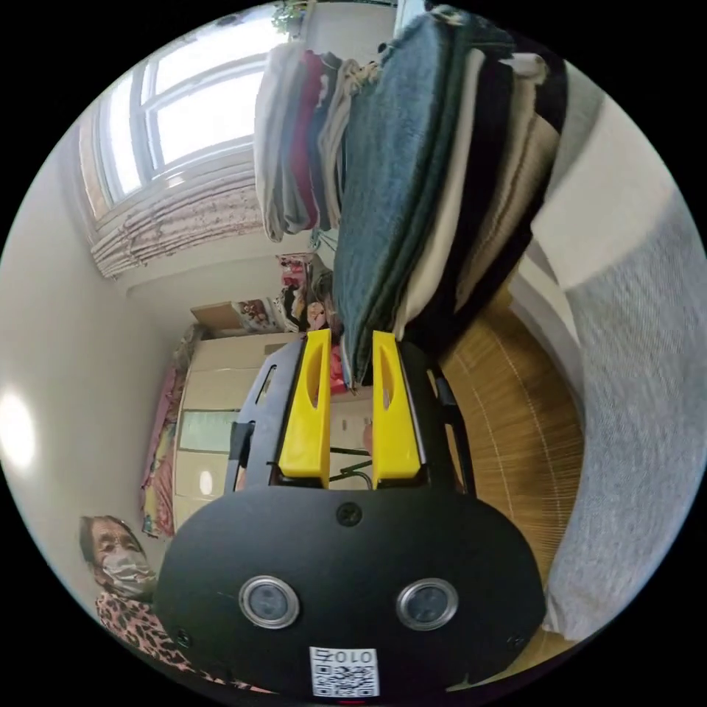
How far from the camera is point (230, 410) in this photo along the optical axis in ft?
6.81

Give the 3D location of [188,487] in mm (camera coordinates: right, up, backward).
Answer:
(-1882, -1433, -1591)

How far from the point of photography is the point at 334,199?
42.3cm

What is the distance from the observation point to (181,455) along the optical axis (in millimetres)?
1735

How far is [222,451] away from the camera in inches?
73.12

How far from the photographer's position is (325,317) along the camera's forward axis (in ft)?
6.41

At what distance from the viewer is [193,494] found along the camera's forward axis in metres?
1.57

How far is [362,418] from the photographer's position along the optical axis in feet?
7.34

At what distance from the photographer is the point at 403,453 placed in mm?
66

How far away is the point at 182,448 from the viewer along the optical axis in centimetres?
176.9
